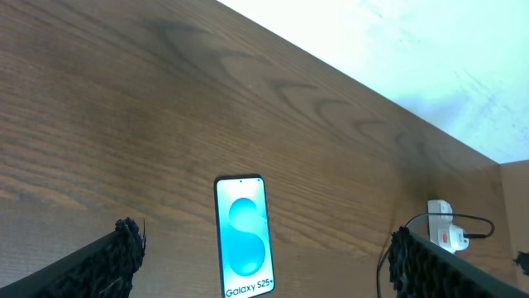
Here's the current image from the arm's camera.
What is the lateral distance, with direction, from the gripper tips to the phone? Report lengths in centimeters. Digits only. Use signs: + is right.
-3.1
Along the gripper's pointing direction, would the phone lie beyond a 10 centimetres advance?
yes
